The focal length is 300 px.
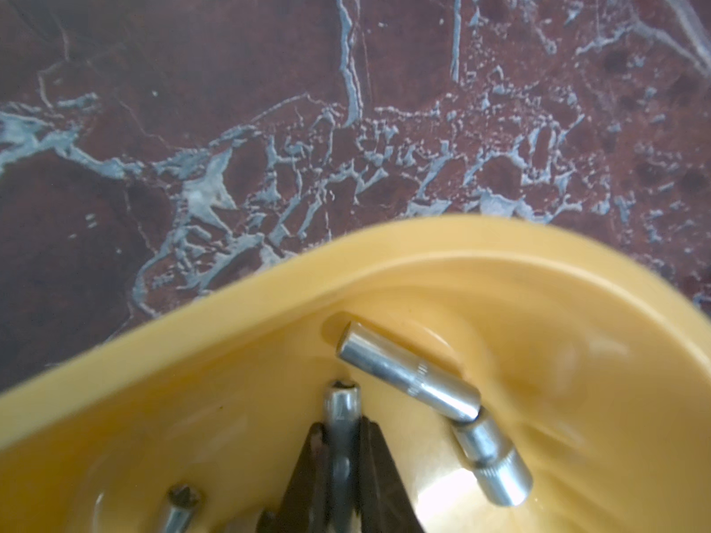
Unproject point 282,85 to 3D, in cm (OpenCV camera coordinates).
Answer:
(-2.7, -6.2, 10.7)

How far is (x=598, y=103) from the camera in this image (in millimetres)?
119

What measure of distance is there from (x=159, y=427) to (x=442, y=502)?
0.10 meters

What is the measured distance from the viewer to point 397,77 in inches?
4.39

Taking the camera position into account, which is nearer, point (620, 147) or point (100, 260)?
point (100, 260)

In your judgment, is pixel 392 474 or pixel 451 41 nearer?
pixel 392 474

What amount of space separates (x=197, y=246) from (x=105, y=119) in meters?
0.05

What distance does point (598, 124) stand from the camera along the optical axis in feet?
0.39

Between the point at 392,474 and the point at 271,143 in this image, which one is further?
the point at 271,143

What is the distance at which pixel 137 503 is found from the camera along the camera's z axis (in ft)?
0.29

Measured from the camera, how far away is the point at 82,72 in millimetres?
100

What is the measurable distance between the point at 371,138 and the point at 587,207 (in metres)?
0.09

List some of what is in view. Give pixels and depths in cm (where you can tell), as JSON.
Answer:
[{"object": "slim socket", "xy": [342, 400], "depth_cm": 8.9}, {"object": "yellow storage box", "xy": [193, 332]}]

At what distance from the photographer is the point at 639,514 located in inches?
2.79

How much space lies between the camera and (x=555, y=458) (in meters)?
0.09

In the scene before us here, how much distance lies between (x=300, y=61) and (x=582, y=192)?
4.53 inches

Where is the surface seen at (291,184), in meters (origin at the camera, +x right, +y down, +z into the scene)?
(-0.023, -0.027, 0.105)

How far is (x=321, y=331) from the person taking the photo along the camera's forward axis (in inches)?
3.88
